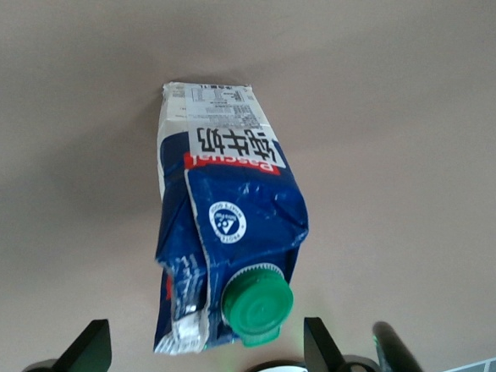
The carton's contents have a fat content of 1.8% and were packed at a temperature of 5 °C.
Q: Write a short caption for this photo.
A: A blue and white carton with a green cap lies on a plain pale surface.
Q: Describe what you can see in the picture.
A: Your wrist camera shows a blue, white and red carton with a green screw cap on a pale surface, with dark gripper parts along the bottom edge.
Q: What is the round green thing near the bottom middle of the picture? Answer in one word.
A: Cap
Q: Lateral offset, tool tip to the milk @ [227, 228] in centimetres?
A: 1.0 to the right
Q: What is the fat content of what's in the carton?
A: The fat content is 1.8%.
